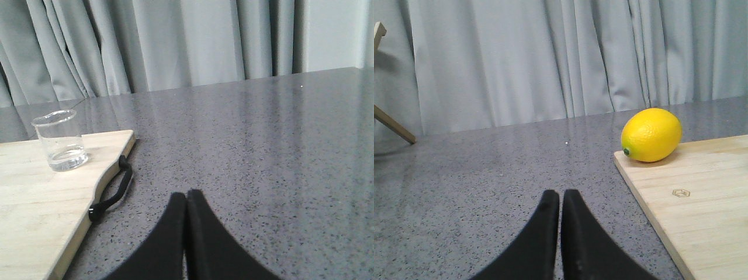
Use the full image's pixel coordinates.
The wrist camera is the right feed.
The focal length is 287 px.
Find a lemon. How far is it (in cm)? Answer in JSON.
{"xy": [651, 134], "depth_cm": 35.2}
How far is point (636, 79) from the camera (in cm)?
71.8
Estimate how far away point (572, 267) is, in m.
0.078
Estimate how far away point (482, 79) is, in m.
0.717
